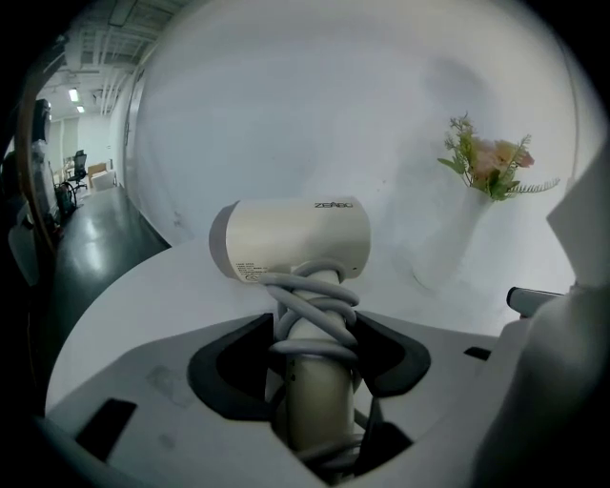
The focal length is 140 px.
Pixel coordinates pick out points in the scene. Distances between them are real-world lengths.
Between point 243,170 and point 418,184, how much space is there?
1.756 ft

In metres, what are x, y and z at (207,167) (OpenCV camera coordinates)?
(-0.425, -0.321, 0.495)

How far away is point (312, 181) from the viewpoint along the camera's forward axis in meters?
0.387

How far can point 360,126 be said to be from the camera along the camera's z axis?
0.948 feet

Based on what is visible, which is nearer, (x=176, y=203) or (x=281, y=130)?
(x=281, y=130)

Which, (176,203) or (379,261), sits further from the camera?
(176,203)

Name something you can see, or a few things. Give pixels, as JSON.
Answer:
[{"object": "handle", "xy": [319, 405]}]

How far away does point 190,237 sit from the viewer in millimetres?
727

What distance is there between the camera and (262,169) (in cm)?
42.1

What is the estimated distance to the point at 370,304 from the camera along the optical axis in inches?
6.75

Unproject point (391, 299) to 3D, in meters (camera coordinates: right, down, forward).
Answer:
(0.124, 0.084, 0.187)

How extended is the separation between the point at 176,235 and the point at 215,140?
0.753 meters

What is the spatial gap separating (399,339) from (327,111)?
463 mm

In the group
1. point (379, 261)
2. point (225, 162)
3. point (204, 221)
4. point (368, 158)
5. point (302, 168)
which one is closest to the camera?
point (379, 261)

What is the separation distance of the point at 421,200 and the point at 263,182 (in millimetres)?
465

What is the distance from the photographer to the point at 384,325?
82 millimetres

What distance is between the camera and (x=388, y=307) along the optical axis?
6.82 inches

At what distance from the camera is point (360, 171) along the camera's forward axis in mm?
334
